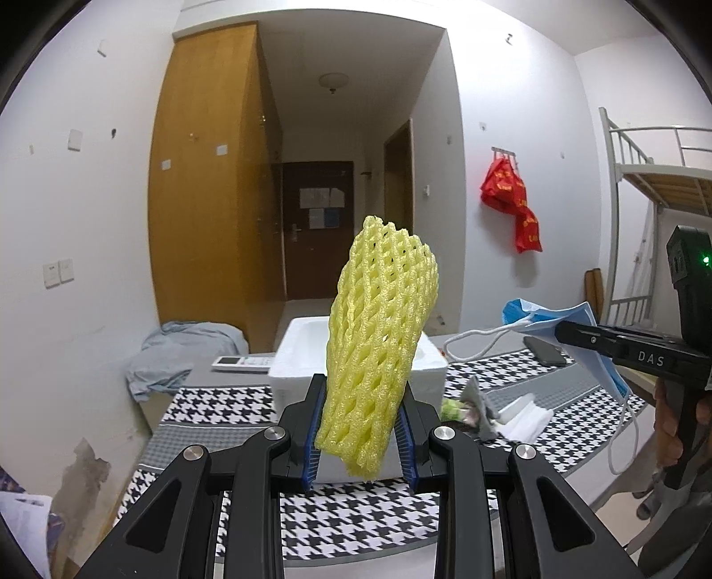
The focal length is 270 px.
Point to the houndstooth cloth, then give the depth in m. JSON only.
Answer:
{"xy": [213, 401], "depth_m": 0.444}

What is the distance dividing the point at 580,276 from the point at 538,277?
2.014 feet

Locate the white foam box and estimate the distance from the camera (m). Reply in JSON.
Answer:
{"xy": [285, 356], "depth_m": 0.281}

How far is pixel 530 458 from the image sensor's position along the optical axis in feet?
0.192

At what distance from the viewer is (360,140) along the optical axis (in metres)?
3.539

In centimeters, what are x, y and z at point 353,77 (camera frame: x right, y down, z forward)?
(-4.3, -221.5, 191.0)

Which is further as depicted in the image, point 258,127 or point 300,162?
point 300,162

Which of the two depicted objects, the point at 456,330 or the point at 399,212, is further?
the point at 399,212

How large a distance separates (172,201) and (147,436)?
50.57 inches

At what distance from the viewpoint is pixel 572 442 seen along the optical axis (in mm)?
293

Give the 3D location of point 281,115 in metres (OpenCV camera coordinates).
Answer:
(-0.987, -2.490, 2.763)

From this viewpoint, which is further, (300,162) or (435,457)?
(300,162)

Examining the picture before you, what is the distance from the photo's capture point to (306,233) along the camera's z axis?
3.813 m

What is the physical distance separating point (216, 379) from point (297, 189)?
3.662 metres

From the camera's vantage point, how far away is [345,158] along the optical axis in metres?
3.591

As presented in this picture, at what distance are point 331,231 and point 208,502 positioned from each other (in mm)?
4018

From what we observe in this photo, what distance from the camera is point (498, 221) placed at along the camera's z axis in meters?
1.464

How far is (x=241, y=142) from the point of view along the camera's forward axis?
1243 mm

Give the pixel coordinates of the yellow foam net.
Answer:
(378,352)

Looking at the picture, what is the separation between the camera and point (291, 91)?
2127mm
